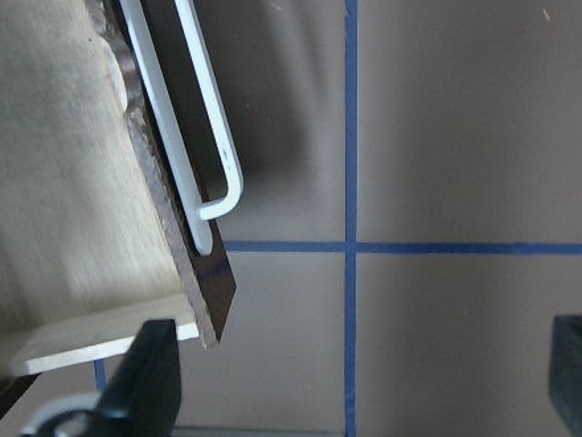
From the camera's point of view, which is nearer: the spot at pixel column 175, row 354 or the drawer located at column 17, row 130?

The spot at pixel column 175, row 354.

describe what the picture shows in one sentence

A wooden drawer-like box with a white handle on its dark front edge sits over a grey surface marked with blue lines, with dark gripper fingers at the lower edges of the view.

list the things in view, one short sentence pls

There's a drawer-like wooden box, a white handle, a grey surface with blue lines, and dark gripper fingers.

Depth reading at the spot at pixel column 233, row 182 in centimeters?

35.0 cm.

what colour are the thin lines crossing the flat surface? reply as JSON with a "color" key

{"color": "blue"}

